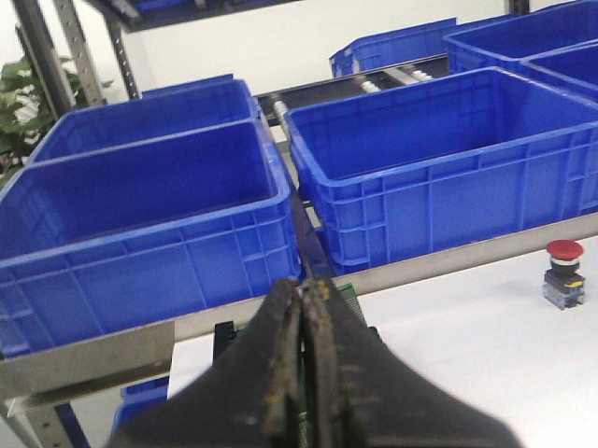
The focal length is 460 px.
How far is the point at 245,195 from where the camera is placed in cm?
88.2

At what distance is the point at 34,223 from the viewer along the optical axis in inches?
30.12

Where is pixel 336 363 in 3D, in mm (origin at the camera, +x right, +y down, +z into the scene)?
(6, 27, 78)

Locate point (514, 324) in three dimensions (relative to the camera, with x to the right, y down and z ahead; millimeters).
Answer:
(252, 142, 543)

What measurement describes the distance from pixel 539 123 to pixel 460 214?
0.269 metres

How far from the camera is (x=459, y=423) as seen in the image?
0.188 feet

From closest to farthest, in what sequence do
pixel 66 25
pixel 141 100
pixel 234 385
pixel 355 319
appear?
pixel 234 385 < pixel 355 319 < pixel 141 100 < pixel 66 25

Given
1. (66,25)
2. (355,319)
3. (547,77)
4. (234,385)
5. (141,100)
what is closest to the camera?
(234,385)

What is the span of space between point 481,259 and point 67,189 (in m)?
0.701

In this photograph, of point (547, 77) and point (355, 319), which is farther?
point (547, 77)

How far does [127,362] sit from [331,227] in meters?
0.339

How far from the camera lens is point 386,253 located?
2.122 feet

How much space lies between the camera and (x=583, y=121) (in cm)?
67.8

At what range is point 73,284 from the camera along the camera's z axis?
570mm

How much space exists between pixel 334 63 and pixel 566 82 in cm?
159.1

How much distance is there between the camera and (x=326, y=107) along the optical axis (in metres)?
0.840

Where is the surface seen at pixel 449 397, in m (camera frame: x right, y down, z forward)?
(0.021, 0.028, 0.066)

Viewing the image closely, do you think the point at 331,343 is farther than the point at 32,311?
No

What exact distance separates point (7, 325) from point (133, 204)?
31.7cm

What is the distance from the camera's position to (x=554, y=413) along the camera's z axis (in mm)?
426

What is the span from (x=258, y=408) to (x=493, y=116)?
93.6cm

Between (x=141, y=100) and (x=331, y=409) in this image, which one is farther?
(x=141, y=100)

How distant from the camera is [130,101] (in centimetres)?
106.3
